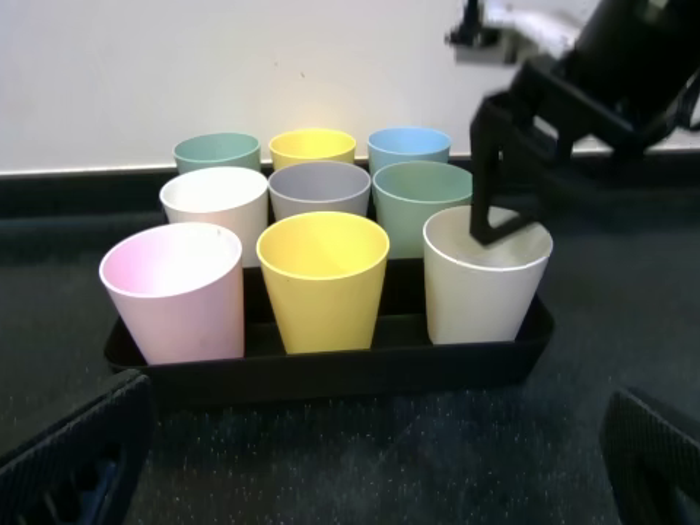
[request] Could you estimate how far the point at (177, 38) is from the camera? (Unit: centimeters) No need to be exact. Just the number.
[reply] 41
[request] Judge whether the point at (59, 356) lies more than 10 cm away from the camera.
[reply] Yes.
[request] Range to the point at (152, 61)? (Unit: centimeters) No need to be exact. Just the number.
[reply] 42
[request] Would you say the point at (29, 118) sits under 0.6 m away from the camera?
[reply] Yes.
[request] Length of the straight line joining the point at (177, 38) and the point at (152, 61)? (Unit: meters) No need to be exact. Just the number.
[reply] 0.03
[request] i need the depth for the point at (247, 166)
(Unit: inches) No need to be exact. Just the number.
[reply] 15
